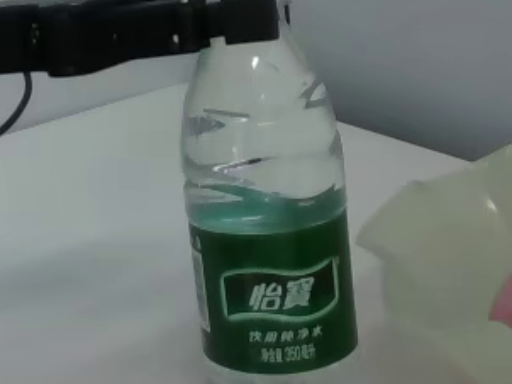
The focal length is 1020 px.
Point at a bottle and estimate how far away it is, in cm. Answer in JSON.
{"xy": [261, 152], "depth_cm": 36.0}
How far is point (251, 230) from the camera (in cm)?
36.2
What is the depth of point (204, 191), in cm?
36.6
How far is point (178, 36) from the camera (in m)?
0.358
